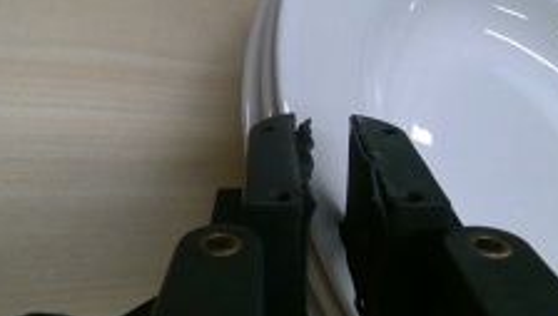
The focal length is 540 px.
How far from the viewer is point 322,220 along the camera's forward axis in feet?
0.330

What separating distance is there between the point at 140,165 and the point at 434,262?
99 millimetres

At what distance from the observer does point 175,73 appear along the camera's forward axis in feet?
0.556

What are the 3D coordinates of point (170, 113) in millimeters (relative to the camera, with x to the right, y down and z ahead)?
(-33, -14, 163)

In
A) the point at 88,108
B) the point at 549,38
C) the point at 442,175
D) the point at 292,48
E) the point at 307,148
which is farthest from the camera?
the point at 549,38

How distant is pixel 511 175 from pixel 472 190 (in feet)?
0.069

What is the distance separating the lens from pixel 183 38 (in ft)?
0.578

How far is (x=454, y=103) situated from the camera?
196 millimetres

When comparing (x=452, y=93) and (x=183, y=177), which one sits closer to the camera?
(x=183, y=177)

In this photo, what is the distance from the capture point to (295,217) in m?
0.077

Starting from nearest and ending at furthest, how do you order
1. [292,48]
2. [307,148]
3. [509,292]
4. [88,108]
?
[509,292] < [307,148] < [292,48] < [88,108]

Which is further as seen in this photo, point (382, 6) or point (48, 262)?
point (382, 6)

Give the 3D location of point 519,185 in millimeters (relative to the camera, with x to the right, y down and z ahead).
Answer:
(88, 10, 198)

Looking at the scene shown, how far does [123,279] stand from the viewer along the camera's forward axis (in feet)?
0.452

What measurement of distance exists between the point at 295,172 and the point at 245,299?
0.028 meters

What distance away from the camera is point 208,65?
176mm

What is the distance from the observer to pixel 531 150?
0.205 m

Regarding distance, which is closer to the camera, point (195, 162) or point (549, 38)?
point (195, 162)

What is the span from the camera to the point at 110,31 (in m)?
0.165

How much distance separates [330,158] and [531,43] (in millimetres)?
139

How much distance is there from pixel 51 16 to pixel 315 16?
0.079 m

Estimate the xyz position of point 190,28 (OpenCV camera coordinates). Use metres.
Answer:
(-0.030, -0.043, 0.179)

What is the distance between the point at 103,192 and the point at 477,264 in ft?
0.344
